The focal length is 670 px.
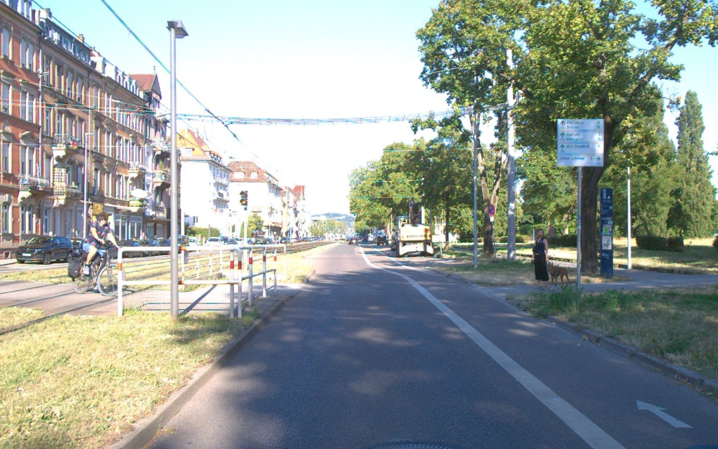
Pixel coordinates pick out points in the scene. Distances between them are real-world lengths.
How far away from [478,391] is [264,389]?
85.2 inches

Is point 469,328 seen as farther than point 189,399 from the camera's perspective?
Yes

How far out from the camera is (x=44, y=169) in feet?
166

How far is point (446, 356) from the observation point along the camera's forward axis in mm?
8744

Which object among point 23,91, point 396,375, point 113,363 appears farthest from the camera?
point 23,91

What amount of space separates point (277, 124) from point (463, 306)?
2119 centimetres

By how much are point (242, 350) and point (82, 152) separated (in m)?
54.0

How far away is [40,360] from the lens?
7185mm

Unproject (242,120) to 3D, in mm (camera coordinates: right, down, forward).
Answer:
(-5723, -4822, 33078)

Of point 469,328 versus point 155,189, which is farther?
point 155,189

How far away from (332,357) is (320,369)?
75 centimetres

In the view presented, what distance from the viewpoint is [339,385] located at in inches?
277

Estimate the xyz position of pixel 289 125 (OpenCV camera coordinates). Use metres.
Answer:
(-3.49, -4.75, 34.17)

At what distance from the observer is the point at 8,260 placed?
4527 centimetres

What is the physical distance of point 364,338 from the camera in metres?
10.1

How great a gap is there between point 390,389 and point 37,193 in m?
47.0

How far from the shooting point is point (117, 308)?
1275 centimetres

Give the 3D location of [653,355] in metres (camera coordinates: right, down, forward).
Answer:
(3.72, 1.58, 8.40)

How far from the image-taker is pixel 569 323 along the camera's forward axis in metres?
11.5

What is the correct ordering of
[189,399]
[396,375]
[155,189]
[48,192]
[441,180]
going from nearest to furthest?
[189,399], [396,375], [48,192], [441,180], [155,189]

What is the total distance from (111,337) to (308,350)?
254 cm

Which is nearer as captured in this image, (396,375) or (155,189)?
(396,375)

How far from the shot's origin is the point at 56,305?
13732 millimetres
